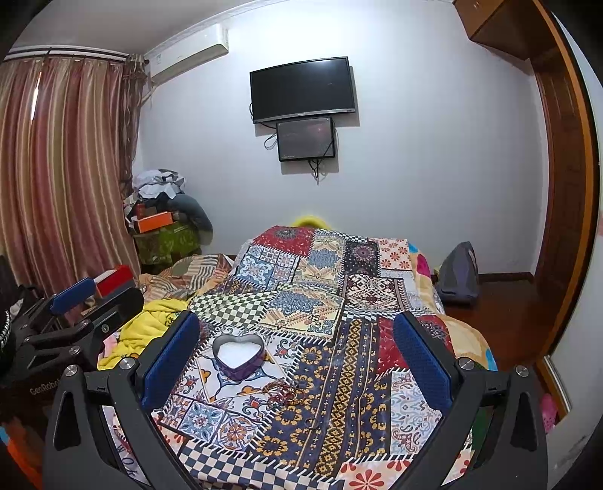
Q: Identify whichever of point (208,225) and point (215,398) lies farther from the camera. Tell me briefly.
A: It's point (208,225).
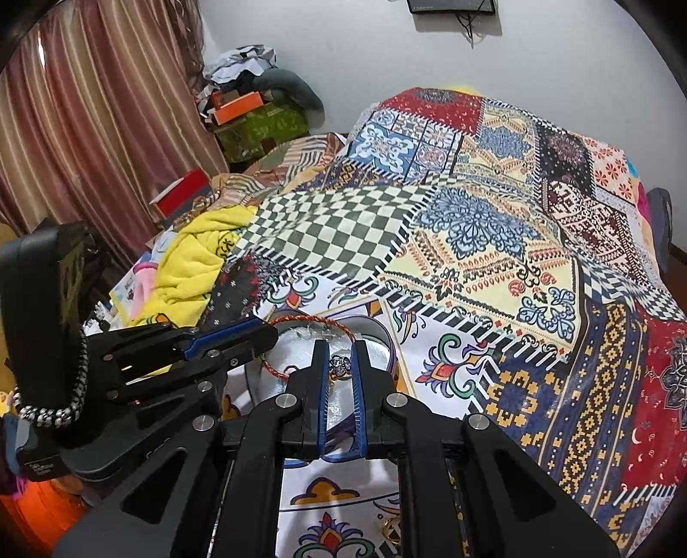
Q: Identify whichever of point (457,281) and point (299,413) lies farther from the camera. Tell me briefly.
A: It's point (457,281).
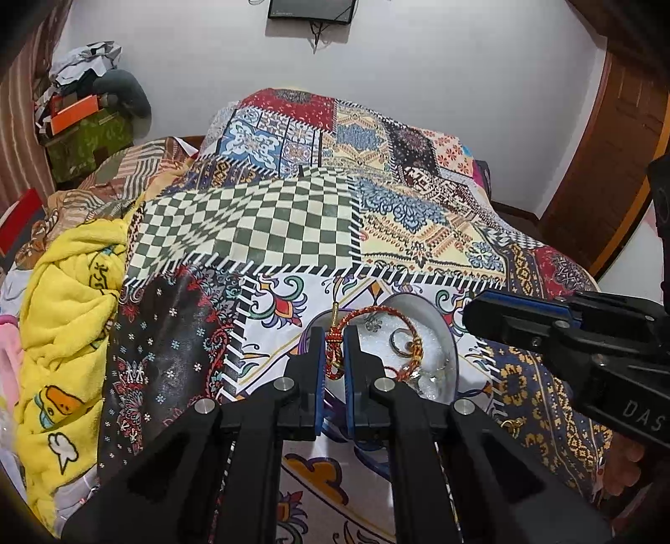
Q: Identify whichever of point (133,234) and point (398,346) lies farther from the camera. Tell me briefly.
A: It's point (133,234).
